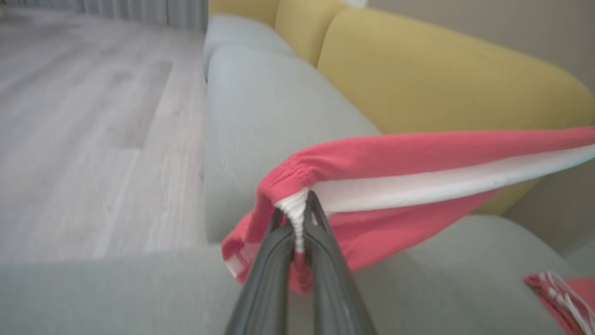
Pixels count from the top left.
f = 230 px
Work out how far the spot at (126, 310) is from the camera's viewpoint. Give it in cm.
Around 22.6 cm
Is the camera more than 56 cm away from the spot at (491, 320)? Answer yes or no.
No
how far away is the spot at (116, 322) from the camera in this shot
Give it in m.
Around 0.215 m
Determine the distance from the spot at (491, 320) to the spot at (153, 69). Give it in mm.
Around 2127 mm
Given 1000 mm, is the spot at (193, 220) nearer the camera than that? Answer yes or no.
Yes
